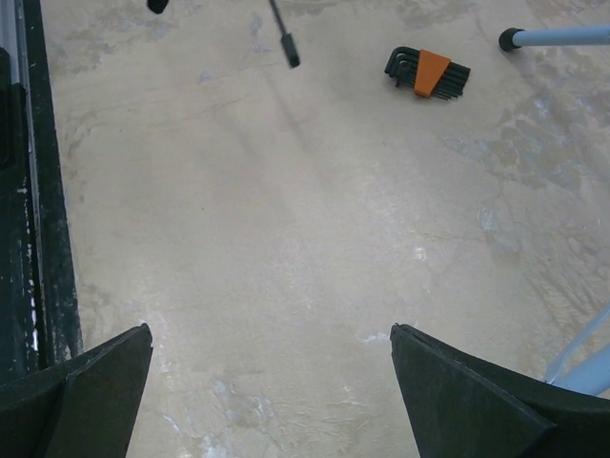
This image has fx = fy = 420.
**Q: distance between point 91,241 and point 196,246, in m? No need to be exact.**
0.11 metres

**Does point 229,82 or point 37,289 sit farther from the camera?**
point 229,82

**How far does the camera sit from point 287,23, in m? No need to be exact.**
0.48 metres

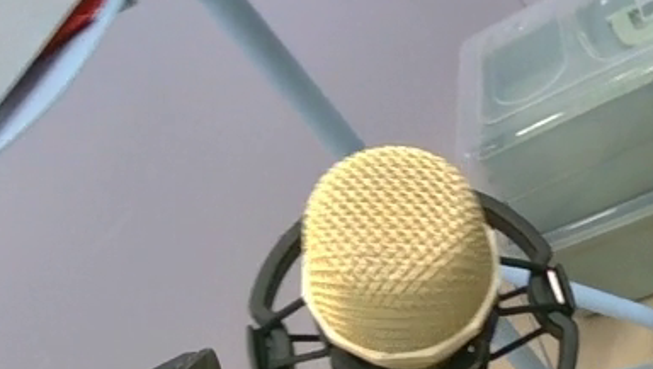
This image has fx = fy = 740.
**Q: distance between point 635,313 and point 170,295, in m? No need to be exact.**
0.41 metres

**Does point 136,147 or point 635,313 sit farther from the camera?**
point 136,147

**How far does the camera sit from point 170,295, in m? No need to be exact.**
0.68 metres

